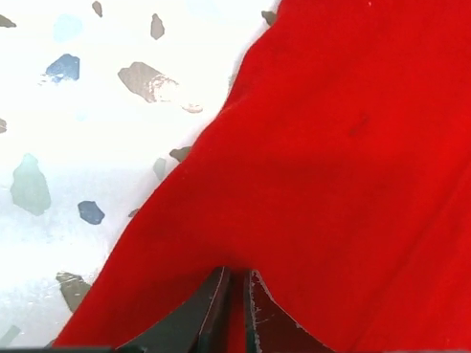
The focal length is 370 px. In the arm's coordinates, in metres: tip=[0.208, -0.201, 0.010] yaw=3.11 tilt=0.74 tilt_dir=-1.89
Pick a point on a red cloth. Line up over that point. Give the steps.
Red cloth: pixel (372, 167)
Going straight down, the gripper lands at: (236, 278)
Offset right in the picture: about 0.057 m
Offset up in the picture: about 0.044 m
Picture right, in the arm's axes = (cos(yaw), sin(yaw)) = (cos(3.11), sin(3.11)) = (-1.000, 0.032)
Picture up, in the arm's axes = (-sin(yaw), cos(yaw)) = (-0.032, -1.000)
Move = offset right * picture right + offset up * picture up = 0.057 * (-1.000, 0.032) + 0.044 * (-0.032, -1.000) = (-0.058, -0.042) m
Goal = tip + move = (0.208, -0.201) + (-0.058, -0.042) = (0.150, -0.243) m
Length of the move = sqrt((-0.058)^2 + (-0.042)^2) = 0.072 m
Already lined up (within 0.02 m)? 0.072 >= 0.02, so no
